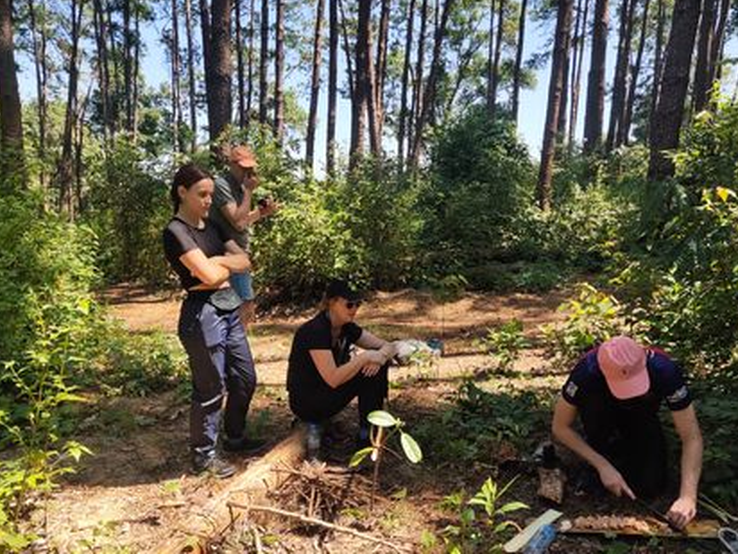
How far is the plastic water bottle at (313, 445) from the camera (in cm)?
307.2
